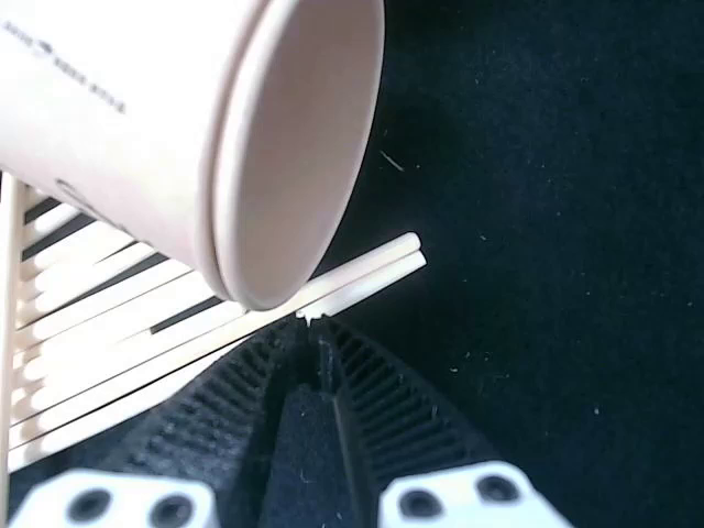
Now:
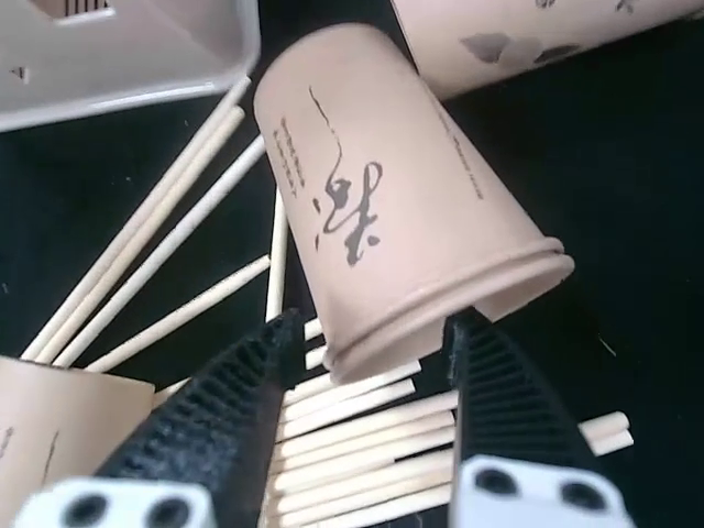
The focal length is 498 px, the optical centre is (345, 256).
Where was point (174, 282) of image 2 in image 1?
out of view
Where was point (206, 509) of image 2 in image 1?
on the gripper
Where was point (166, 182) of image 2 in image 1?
out of view
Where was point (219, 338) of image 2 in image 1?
out of view
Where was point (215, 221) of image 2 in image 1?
out of view
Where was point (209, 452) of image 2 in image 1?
on the gripper
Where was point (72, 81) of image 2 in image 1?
out of view
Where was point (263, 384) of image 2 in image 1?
on the gripper
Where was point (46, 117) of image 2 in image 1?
out of view
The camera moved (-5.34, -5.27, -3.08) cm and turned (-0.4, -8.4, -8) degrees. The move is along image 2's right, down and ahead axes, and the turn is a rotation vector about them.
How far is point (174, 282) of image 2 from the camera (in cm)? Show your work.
Same point in image 1: out of view, so can't triangulate
Depth by eye ≈ 20.5 cm
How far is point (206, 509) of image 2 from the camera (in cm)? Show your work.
Same point in image 1: it moves with the camera, so can't triangulate
Depth by eye ≈ 7.5 cm
